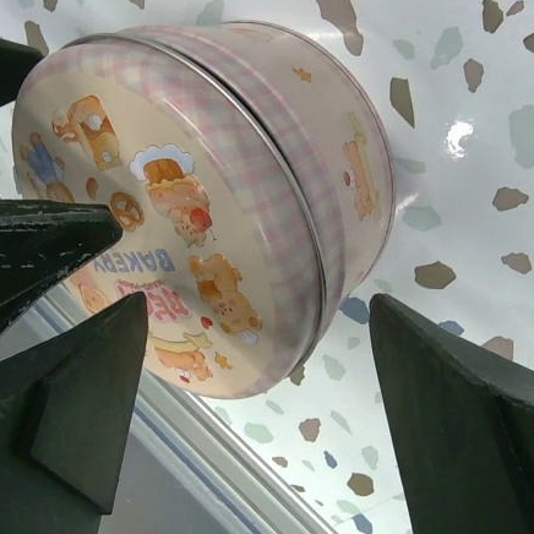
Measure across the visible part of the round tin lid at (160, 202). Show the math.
Actual span: about 12.1 cm
Edge pixels: (65, 49), (273, 384)
Span in the image = sqrt((273 - 65)^2 + (384 - 49)^2) = 394 px
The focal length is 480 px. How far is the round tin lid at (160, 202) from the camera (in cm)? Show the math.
Distance from the camera = focal length * actual span / span in the image = 480 * 12.1 / 394 = 14.7 cm
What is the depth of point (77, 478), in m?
0.093
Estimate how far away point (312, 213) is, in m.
0.133
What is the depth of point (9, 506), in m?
0.070
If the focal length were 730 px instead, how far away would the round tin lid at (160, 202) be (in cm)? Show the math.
Distance from the camera = focal length * actual span / span in the image = 730 * 12.1 / 394 = 22.4 cm
